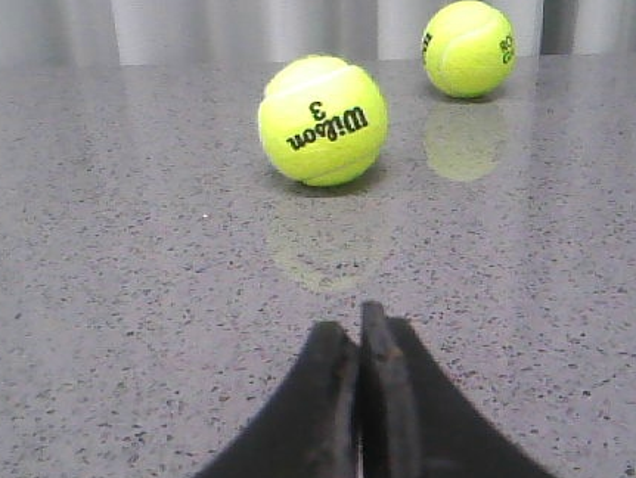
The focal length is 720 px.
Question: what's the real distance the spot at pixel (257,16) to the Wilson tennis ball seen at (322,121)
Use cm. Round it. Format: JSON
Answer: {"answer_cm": 33}

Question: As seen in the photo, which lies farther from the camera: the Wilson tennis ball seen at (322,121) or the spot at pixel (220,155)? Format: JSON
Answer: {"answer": "spot at pixel (220,155)"}

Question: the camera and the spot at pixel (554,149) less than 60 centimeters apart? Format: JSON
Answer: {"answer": true}

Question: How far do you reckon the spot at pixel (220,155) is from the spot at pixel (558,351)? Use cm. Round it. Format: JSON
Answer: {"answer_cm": 26}

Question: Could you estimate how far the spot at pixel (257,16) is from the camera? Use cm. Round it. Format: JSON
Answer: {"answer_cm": 65}

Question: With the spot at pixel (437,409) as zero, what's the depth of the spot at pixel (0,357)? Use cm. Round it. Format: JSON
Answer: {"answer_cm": 18}

